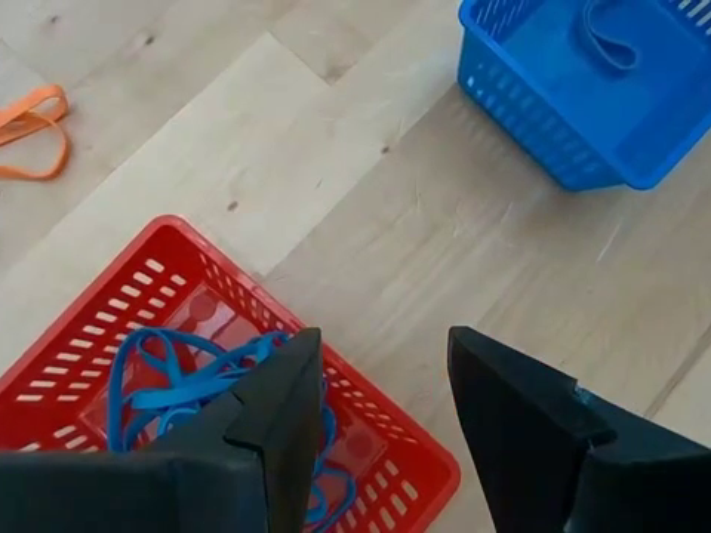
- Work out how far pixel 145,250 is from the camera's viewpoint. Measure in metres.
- 0.183 m
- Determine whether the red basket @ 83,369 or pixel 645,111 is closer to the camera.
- The red basket @ 83,369
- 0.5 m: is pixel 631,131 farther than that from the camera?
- No
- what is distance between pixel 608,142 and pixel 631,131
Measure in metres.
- 0.016 m
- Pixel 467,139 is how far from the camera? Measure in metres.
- 0.261 m
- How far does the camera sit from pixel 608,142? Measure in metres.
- 0.266 m
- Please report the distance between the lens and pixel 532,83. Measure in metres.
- 0.209 m
